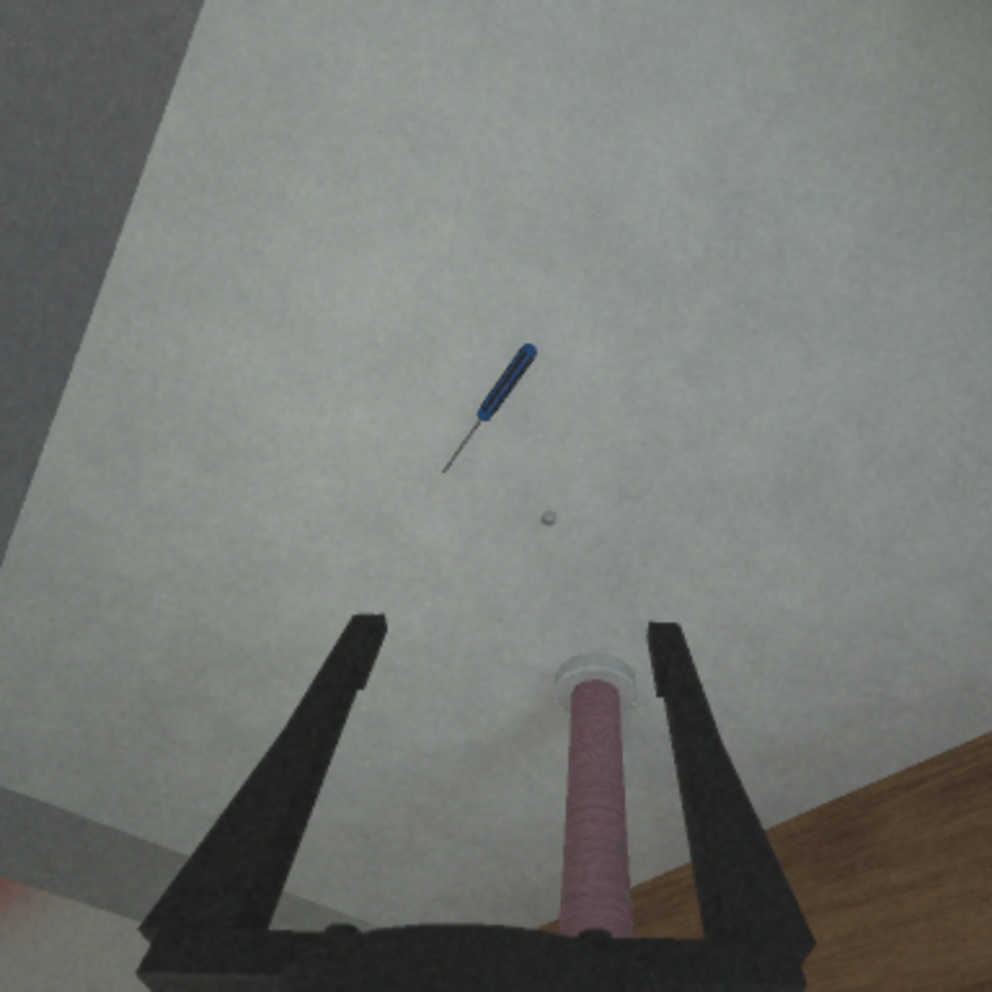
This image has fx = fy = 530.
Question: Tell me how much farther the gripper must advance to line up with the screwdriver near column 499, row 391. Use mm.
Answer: 272

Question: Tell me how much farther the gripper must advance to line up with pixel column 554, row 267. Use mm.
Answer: 283

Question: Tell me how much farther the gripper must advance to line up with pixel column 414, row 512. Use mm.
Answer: 289

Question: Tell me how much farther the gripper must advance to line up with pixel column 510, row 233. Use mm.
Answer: 284

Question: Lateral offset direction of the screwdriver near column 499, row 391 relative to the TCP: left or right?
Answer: left

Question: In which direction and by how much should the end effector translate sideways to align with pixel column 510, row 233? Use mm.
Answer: left 24

